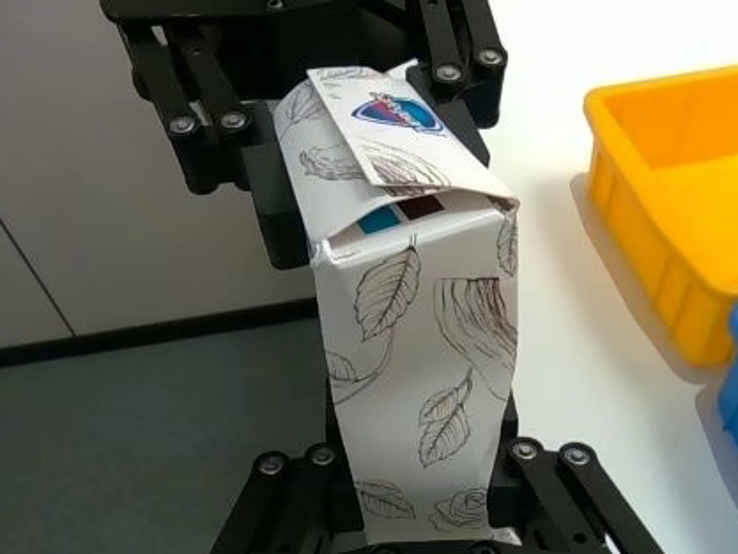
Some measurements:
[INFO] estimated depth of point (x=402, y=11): 180 millimeters.
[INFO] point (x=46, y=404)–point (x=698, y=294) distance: 1394 millimeters.
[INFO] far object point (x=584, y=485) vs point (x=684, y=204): Point (x=684, y=204).
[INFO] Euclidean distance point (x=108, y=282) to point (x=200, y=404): 297 millimeters.
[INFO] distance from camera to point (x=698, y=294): 345 millimeters.
